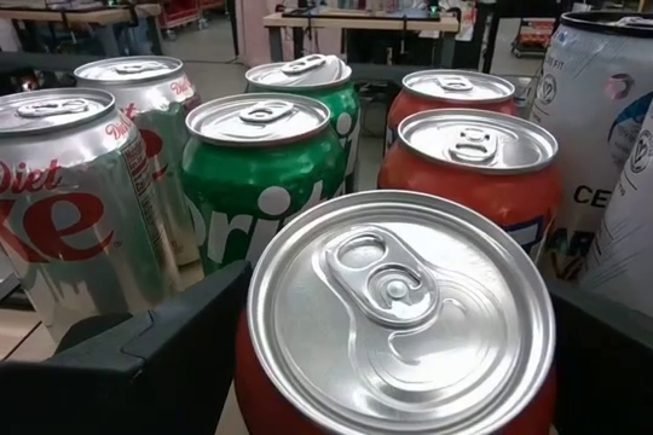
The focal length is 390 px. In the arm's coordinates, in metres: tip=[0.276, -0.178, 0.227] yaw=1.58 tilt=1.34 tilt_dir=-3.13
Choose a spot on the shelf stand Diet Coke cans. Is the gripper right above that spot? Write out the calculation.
Shelf stand Diet Coke cans: pixel (59, 193)
Going straight down, the gripper lands at: (385, 280)
Error right in the picture ~ -0.117 m
Error up in the picture ~ 0.043 m
Picture right, in the arm's axes = (cos(yaw), sin(yaw)) = (cos(1.58), sin(1.58)) = (-0.009, 1.000)
Picture up, in the arm's axes = (-sin(yaw), cos(yaw)) = (-1.000, -0.009)
Move = error right * picture right + error up * picture up = -0.117 * (-0.009, 1.000) + 0.043 * (-1.000, -0.009) = (-0.042, -0.117) m
New position = tip + move = (0.276, -0.178) + (-0.042, -0.117) = (0.234, -0.295) m
Distance to move = sqrt((-0.042)**2 + (-0.117)**2) = 0.124 m
Lined up (within 0.02 m)? 0.124 >= 0.02, so no
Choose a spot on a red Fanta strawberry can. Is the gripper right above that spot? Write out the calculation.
Red Fanta strawberry can: pixel (398, 314)
Going straight down, the gripper lands at: (385, 280)
Error right in the picture ~ 0.000 m
Error up in the picture ~ -0.029 m
Picture right, in the arm's axes = (cos(yaw), sin(yaw)) = (cos(1.58), sin(1.58)) = (-0.009, 1.000)
Picture up, in the arm's axes = (-sin(yaw), cos(yaw)) = (-1.000, -0.009)
Move = error right * picture right + error up * picture up = 0.000 * (-0.009, 1.000) + (-0.029) * (-1.000, -0.009) = (0.029, 0.000) m
New position = tip + move = (0.276, -0.178) + (0.029, 0.000) = (0.305, -0.178) m
Distance to move = sqrt(0.029**2 + 0.000**2) = 0.029 m
Lined up (within 0.02 m)? 0.029 >= 0.02, so no
